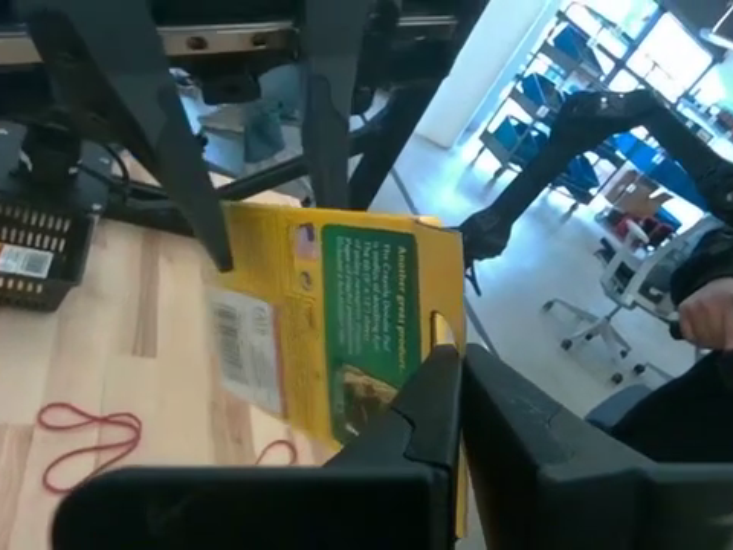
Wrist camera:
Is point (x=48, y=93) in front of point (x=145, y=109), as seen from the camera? No
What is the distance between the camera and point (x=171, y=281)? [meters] 0.611
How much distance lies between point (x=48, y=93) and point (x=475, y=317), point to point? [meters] 2.577
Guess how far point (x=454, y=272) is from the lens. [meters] 0.109
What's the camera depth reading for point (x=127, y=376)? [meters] 0.488
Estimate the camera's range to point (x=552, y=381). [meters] 2.504
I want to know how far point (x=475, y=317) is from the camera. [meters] 2.640
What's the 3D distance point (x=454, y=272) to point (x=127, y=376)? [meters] 0.460
